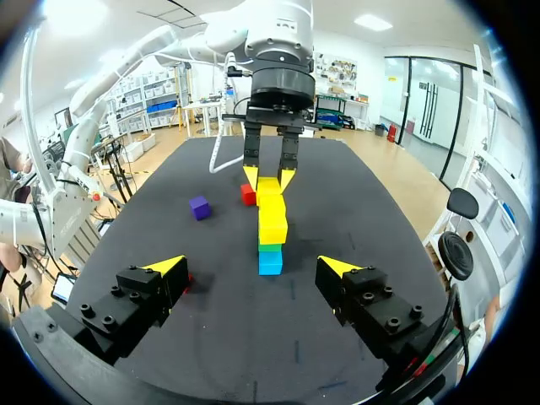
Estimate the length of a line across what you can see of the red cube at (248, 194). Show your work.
Physical size ≈ 4.4 cm
Edge pixels: (247, 183), (249, 205)
Size in the image = sqrt((249 - 247)^2 + (205 - 183)^2) = 22 px
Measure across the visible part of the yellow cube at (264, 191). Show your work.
Physical size ≈ 3.2 cm
Edge pixels: (256, 191), (280, 191)
Size in the image = 280 - 256 = 24 px
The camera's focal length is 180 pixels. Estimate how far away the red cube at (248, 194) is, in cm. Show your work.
Distance = focal length * physical size / size in the image = 180 * 4.4 / 22 = 36.0 cm
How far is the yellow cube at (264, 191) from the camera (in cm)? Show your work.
Distance = focal length * physical size / size in the image = 180 * 3.2 / 24 = 24.0 cm
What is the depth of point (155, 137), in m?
3.323
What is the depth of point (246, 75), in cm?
20.4
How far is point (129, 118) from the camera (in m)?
2.406
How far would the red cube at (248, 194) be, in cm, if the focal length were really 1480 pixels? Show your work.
Distance = focal length * physical size / size in the image = 1480 * 4.4 / 22 = 296.0 cm
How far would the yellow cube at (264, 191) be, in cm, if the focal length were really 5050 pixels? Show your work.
Distance = focal length * physical size / size in the image = 5050 * 3.2 / 24 = 673.3 cm
